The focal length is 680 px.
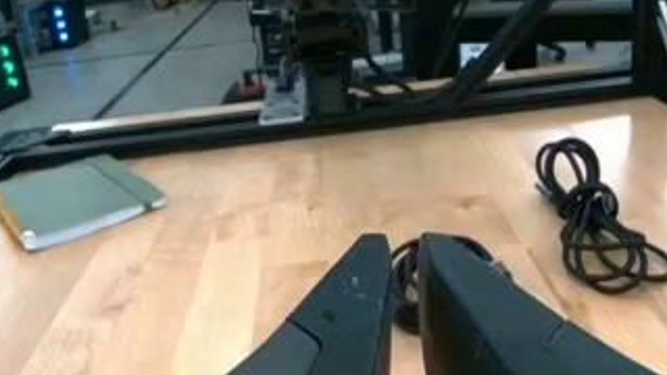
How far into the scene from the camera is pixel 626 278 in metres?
0.426

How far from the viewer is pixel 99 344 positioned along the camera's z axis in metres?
0.434

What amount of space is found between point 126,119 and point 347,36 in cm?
33.0

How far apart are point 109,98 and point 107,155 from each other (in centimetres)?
385.7

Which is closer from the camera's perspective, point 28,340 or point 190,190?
point 28,340

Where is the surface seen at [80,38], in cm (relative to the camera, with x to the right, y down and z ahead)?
(-220.5, -130.2, 584.7)

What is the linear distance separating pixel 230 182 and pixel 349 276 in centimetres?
58.7

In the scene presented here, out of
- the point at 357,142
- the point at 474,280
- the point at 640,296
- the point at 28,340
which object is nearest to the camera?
the point at 474,280

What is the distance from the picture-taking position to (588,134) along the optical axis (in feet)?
2.180

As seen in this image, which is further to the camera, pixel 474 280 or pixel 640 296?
pixel 640 296

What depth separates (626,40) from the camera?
3.088 feet

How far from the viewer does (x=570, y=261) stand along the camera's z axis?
453 mm

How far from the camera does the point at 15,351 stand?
0.438 metres

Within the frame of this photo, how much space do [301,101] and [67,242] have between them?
32.7 cm

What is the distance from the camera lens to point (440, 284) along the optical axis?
8.9 cm

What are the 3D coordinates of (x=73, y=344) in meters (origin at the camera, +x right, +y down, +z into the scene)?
(-0.166, 0.100, 0.438)

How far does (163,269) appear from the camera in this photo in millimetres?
515

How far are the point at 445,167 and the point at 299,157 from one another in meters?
0.158

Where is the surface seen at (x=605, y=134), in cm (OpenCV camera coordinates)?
(26.8, -5.3, 65.9)

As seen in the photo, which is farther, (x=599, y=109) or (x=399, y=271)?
(x=599, y=109)

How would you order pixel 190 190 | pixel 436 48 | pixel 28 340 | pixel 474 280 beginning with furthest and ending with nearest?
pixel 436 48 > pixel 190 190 > pixel 28 340 > pixel 474 280

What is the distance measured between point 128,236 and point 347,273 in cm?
51.8

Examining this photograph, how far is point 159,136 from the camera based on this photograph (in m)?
0.781
